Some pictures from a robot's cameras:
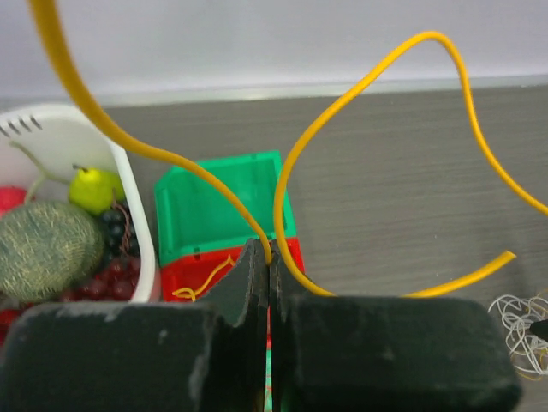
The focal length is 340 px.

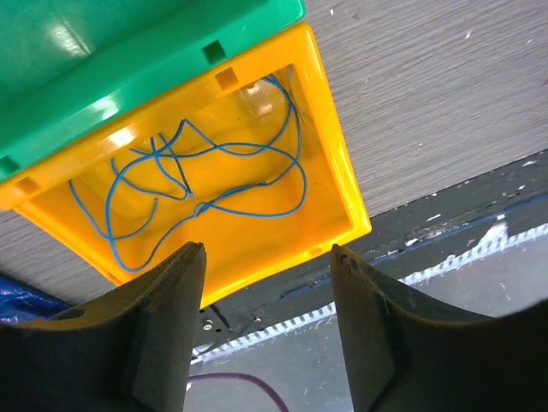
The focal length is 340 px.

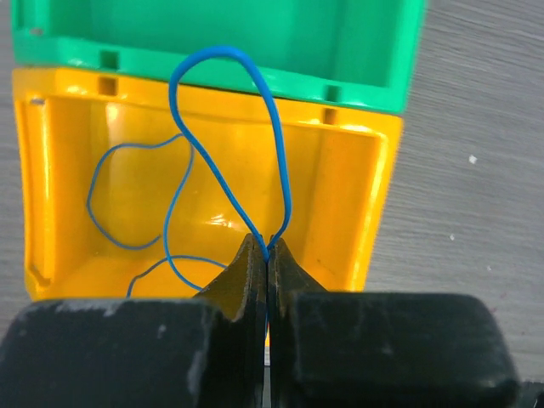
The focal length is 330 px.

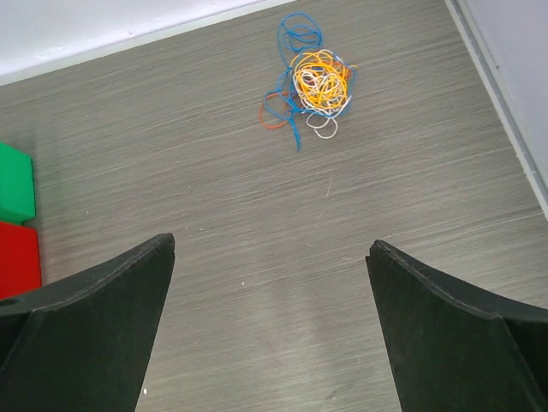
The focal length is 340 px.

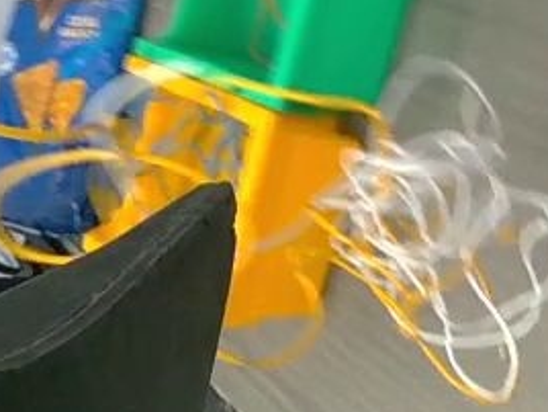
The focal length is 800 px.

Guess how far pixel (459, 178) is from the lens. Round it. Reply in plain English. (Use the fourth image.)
Depth: 42 cm.
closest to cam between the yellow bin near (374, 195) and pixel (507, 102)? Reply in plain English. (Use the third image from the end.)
Should be the yellow bin near (374, 195).
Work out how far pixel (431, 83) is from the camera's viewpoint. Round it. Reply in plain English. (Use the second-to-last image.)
46 cm from the camera.
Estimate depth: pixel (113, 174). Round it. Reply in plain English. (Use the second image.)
It's 22 cm away.
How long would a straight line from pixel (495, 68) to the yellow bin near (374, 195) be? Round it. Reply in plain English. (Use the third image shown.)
roughly 17 cm
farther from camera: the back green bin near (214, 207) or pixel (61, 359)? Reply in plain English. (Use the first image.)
The back green bin near (214, 207) lies farther out.
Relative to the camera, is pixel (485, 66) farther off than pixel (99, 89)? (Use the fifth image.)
No
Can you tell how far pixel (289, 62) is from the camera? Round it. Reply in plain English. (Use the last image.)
Close to 38 cm.
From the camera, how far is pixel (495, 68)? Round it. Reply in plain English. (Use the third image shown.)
23 cm from the camera.
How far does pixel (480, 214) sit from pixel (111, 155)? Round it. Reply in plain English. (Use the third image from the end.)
Best guess: 27 cm.
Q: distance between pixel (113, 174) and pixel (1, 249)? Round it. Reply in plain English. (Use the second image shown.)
Around 11 cm, point to point.
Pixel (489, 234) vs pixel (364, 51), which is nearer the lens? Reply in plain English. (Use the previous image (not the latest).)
It looks like pixel (489, 234) is nearer.
